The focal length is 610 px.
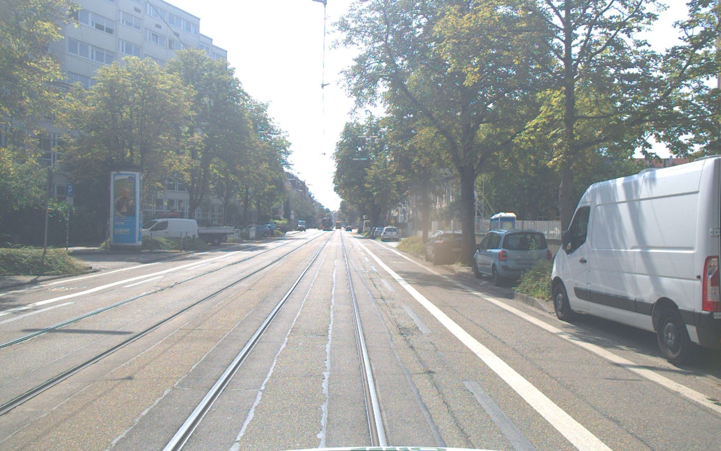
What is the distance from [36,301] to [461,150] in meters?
19.9

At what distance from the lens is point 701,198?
7.26 meters

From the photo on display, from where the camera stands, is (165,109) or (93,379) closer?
(93,379)

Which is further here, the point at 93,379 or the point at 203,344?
the point at 203,344

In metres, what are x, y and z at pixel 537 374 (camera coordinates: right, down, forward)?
(1.89, 1.60, 6.67)

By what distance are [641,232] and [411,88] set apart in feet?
59.2

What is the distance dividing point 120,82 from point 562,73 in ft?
81.4

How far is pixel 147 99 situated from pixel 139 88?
3.59 feet

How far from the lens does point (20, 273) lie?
17.1 metres

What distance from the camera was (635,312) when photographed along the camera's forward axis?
28.4 ft

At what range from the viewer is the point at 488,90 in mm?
20845

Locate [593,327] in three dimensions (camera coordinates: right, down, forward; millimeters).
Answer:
(3948, 1746, 10518)

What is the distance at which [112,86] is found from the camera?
32059 millimetres

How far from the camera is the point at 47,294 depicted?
44.3ft

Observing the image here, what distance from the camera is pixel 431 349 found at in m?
7.80

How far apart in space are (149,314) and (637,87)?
999cm

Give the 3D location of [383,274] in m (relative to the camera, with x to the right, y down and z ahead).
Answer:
(0.58, 1.64, 20.02)

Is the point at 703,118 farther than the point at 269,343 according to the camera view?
Yes

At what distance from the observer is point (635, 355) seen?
8150 millimetres

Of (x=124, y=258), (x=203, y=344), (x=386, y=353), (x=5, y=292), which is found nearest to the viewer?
(x=386, y=353)

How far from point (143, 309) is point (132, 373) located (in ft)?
16.9

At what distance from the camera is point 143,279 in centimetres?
1702

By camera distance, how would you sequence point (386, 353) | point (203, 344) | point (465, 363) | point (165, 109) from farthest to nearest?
point (165, 109) > point (203, 344) > point (386, 353) > point (465, 363)
